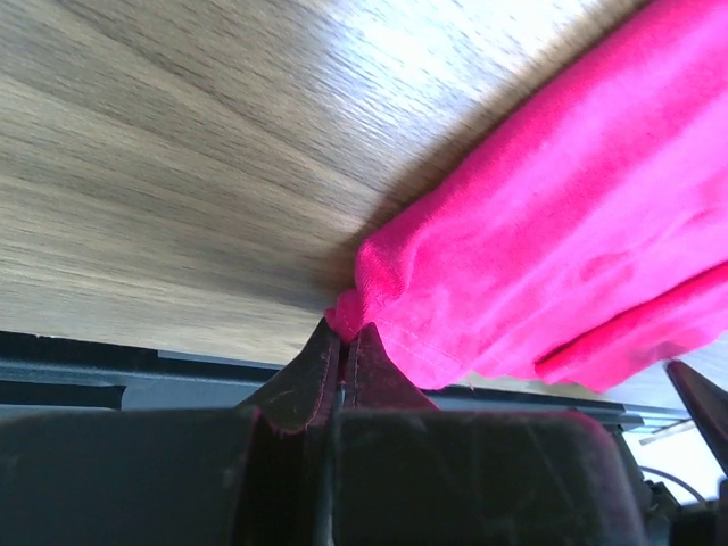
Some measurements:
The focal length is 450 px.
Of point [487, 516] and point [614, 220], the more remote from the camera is point [614, 220].
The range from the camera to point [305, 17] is 7.1 cm.
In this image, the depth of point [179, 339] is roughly 14.7 cm.
